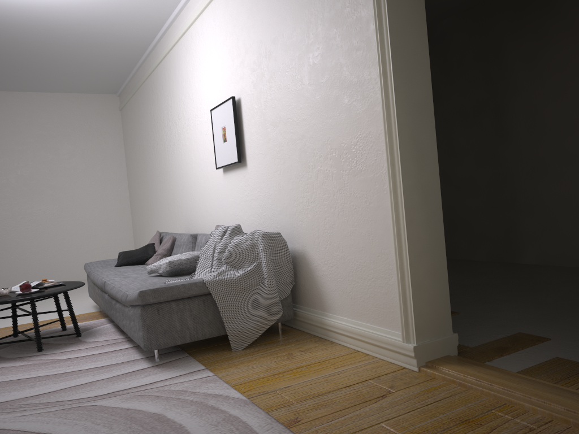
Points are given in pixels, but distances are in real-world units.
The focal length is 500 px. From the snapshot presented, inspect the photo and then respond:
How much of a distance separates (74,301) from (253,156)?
354 centimetres

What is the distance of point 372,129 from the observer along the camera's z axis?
2794 mm

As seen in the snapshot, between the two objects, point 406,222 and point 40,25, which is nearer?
point 406,222

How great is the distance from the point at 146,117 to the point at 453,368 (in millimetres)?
6194

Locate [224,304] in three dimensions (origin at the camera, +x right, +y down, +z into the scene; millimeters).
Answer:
(-565, 579, 3321)

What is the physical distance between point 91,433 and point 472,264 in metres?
5.08

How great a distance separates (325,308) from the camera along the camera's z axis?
342cm

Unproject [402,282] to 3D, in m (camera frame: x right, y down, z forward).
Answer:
(0.50, 0.35, 2.67)

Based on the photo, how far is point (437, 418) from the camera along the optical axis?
2074mm

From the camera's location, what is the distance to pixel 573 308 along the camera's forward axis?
3670mm

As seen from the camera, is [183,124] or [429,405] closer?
[429,405]

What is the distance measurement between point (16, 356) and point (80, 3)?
354cm

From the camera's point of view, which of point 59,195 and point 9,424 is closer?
point 9,424

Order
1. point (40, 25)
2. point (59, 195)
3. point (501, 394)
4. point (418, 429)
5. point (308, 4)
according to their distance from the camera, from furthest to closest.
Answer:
1. point (59, 195)
2. point (40, 25)
3. point (308, 4)
4. point (501, 394)
5. point (418, 429)

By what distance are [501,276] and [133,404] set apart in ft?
13.1

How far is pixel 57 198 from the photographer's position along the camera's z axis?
8.48 m

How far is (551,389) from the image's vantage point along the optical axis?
216 cm

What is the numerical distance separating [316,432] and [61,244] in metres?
7.72

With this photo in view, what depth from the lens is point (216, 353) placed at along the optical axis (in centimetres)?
333

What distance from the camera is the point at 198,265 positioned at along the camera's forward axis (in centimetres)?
380

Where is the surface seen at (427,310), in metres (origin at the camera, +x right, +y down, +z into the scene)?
(0.63, 0.50, 2.69)

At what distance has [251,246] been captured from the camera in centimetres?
354

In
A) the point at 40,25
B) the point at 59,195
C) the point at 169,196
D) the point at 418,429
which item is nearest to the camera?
the point at 418,429
